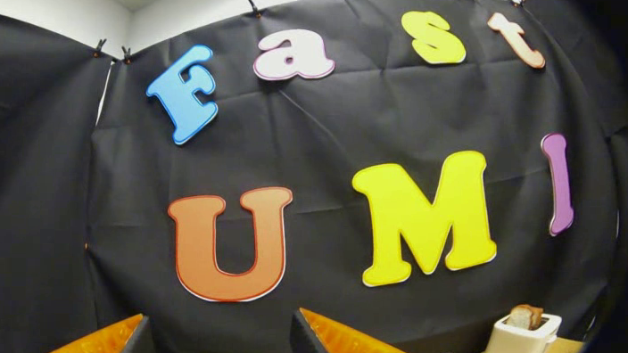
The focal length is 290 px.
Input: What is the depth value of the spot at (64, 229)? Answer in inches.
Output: 19.4 in
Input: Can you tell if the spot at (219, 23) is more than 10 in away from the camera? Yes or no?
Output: yes
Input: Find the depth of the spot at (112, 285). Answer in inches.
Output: 20.0 in
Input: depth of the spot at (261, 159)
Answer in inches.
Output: 24.7 in
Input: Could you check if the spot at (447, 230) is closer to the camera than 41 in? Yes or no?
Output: yes
